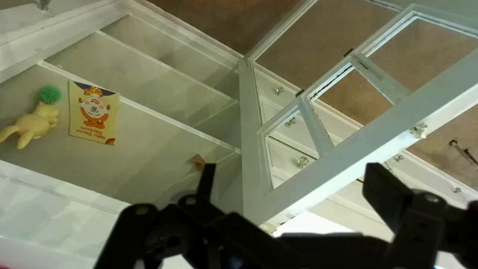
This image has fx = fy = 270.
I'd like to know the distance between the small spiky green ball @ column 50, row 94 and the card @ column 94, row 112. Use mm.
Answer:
90
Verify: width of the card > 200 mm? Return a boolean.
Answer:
False
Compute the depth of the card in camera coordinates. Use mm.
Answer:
632
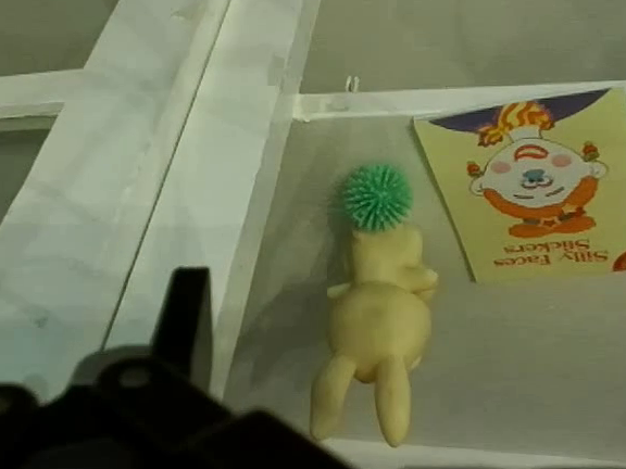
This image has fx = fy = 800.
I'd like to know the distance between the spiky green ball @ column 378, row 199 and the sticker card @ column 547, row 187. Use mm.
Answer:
94
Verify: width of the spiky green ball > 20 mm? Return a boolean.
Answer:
True
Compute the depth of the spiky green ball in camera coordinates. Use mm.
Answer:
439
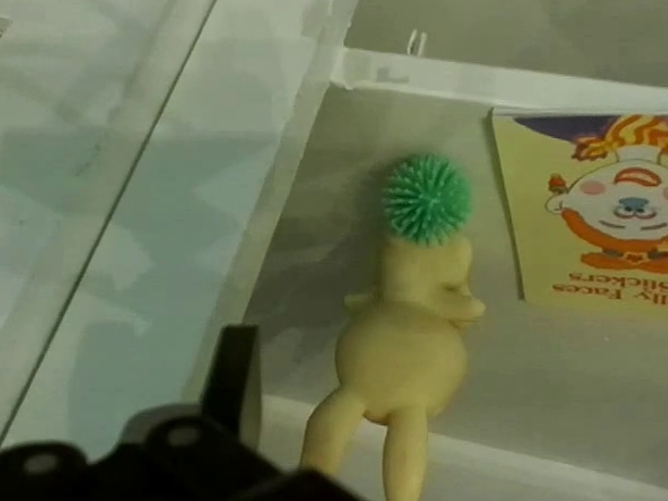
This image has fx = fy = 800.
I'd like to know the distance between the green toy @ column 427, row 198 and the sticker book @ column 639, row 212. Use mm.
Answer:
90
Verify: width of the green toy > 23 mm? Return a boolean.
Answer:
True
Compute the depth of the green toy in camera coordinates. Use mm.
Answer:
333
